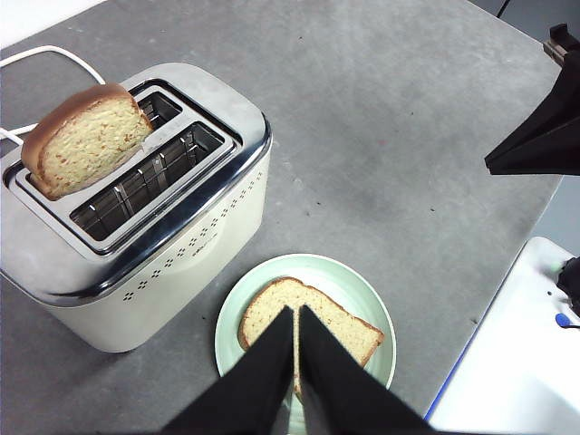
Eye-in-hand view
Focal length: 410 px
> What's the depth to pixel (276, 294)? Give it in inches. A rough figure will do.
19 inches
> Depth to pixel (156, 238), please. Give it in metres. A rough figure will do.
0.32 metres
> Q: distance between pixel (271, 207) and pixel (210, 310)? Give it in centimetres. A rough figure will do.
16 centimetres
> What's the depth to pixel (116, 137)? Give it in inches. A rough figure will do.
14 inches
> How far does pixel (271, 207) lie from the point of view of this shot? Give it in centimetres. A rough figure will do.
57 centimetres
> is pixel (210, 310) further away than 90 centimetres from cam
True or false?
false
